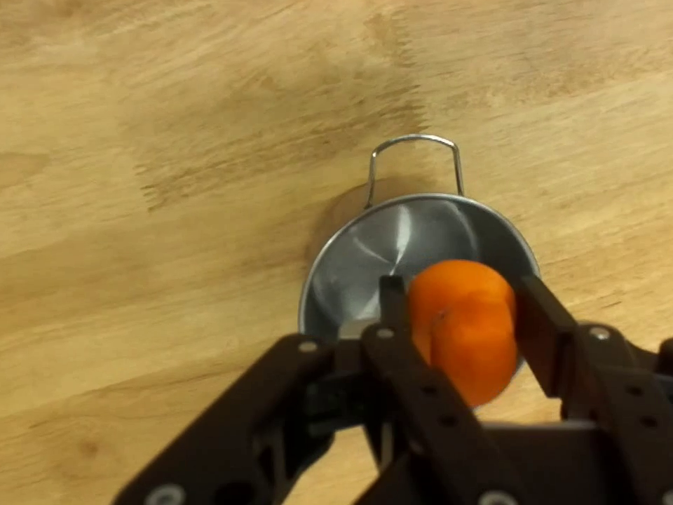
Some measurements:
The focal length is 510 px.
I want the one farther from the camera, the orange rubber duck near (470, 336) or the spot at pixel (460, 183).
The spot at pixel (460, 183) is deeper.

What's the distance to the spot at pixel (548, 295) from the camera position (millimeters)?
The depth is 146 millimeters.

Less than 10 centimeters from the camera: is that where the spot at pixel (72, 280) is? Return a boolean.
false

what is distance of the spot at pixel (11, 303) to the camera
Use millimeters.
About 254 millimeters.

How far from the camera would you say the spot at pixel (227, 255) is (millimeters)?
Roughly 253 millimeters.

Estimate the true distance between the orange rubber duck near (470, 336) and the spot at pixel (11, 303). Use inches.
8.7 inches

